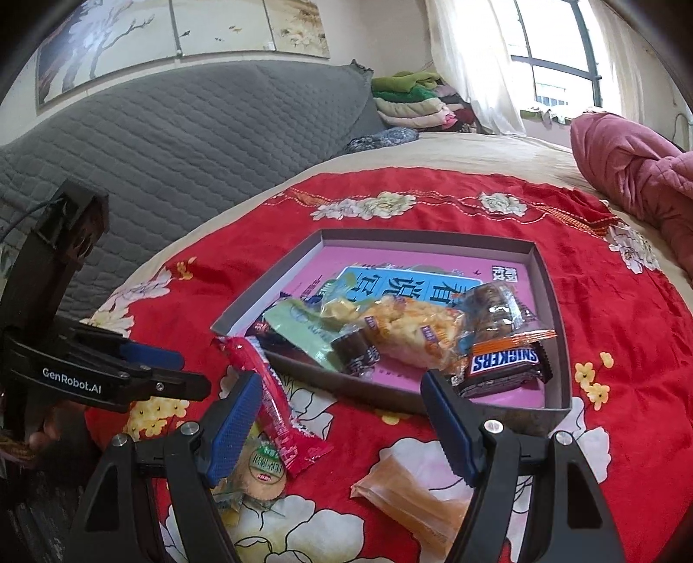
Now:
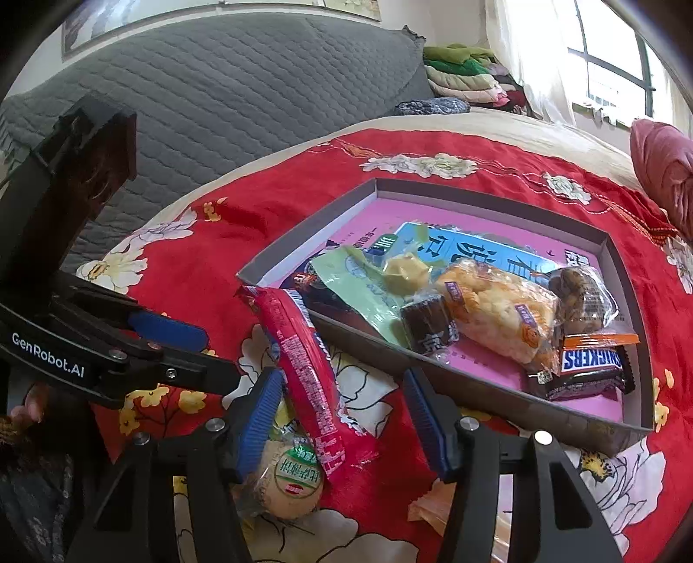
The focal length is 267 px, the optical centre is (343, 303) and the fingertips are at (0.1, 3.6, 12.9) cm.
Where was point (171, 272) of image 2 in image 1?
[156, 328]
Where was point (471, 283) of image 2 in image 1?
[387, 315]
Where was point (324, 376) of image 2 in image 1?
[277, 395]
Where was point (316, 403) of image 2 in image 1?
[272, 414]
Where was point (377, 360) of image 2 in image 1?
[319, 382]
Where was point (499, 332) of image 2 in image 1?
[411, 350]
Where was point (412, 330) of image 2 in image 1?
[340, 357]
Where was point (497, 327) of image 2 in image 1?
[409, 346]
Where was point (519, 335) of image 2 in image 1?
[426, 350]
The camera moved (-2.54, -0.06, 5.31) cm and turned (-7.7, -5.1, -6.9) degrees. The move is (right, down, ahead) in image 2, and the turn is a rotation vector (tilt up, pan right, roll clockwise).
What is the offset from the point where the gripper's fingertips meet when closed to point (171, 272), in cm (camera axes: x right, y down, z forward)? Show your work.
Match in image 1: (156, 328)
Lens distortion: too large to triangulate
Estimated depth ~ 26.2 cm
Right of the camera ~ -20.0 cm
Down from the camera ~ -3.6 cm
Offset = (right, down, depth) - fingertips = (-20.0, -3.6, 26.2) - (0.1, 3.6, 12.9) = (-20.1, -7.2, 13.3) cm
Between the fingers? no
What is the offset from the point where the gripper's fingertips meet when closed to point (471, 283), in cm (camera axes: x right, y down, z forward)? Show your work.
Match in image 1: (387, 315)
Lens distortion: too large to triangulate
Estimated depth ~ 14.9 cm
Right of the camera ~ 7.8 cm
Down from the camera ~ -1.2 cm
Offset = (right, down, depth) - fingertips = (7.8, -1.2, 14.9) - (0.1, 3.6, 12.9) = (7.7, -4.8, 2.0) cm
Between the fingers? no
